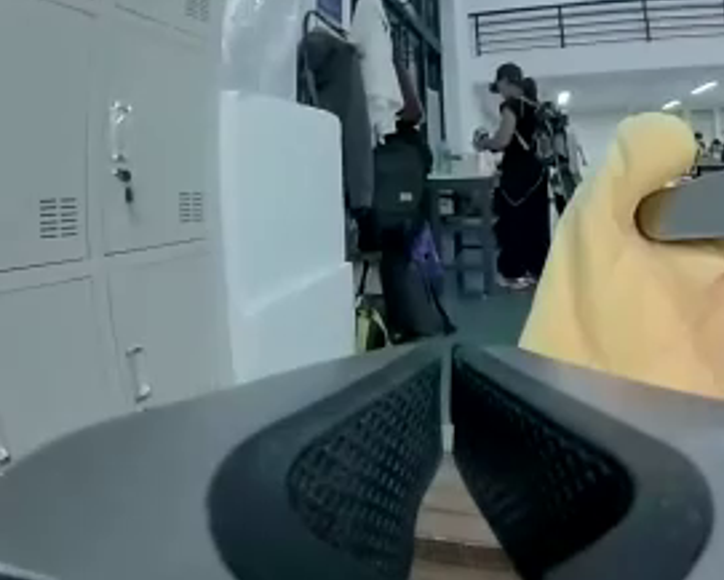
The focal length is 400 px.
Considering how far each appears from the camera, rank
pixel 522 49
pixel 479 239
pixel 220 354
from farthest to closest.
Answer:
1. pixel 522 49
2. pixel 479 239
3. pixel 220 354

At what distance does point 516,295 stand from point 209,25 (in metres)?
2.394

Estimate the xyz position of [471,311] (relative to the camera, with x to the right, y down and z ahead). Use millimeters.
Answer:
(658, 149, 2484)

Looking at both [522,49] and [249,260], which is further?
[522,49]

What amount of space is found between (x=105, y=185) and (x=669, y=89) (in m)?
6.886

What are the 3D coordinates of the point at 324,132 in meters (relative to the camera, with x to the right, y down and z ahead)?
(-0.129, -0.480, 1.207)

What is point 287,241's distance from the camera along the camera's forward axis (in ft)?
3.731

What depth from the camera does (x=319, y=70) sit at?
1533 millimetres

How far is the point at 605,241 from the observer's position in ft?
0.644

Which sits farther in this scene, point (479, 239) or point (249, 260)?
point (479, 239)

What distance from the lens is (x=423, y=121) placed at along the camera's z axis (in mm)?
1853

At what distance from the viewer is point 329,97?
60.89 inches

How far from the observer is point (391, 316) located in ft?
6.937

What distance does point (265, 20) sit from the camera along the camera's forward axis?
1058 millimetres

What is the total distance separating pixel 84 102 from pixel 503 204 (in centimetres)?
231.6

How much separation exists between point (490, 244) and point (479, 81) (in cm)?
397.1

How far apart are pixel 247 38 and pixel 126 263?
0.712 meters

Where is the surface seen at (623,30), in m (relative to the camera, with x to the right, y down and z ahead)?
(3.901, -3.682, 4.340)

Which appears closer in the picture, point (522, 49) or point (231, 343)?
point (231, 343)

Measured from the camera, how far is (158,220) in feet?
2.641

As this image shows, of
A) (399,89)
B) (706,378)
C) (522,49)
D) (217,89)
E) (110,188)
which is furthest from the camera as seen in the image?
(522,49)

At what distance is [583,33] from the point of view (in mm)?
4594

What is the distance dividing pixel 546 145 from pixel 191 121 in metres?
1.981
